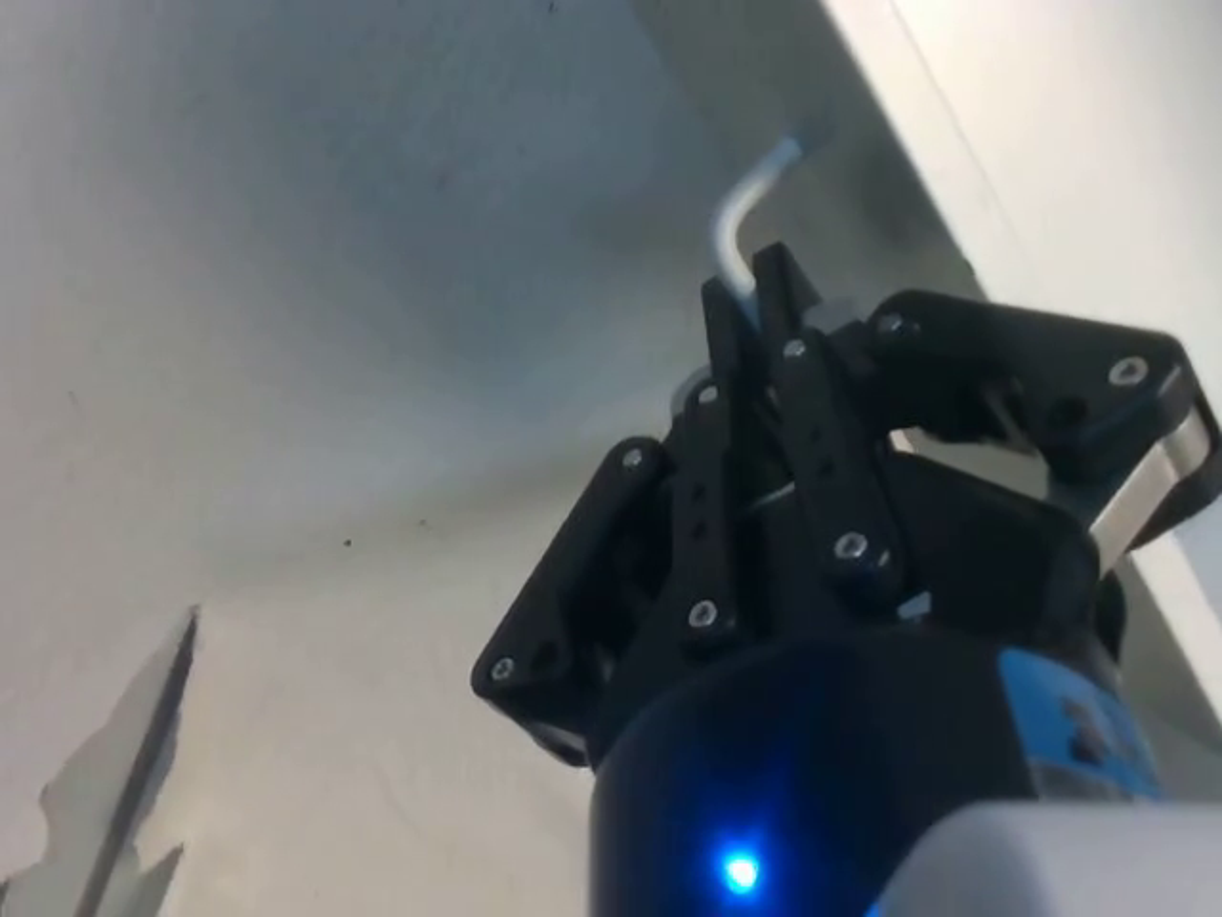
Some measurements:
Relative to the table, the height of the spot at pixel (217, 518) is 0 centimeters.
